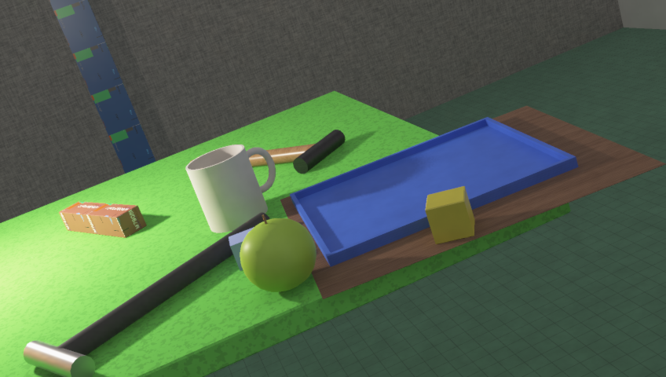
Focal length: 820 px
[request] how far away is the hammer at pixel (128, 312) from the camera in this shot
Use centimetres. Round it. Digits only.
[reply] 90
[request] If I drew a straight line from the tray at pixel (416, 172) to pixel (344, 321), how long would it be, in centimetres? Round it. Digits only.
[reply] 153
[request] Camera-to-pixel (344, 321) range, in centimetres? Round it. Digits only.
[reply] 252
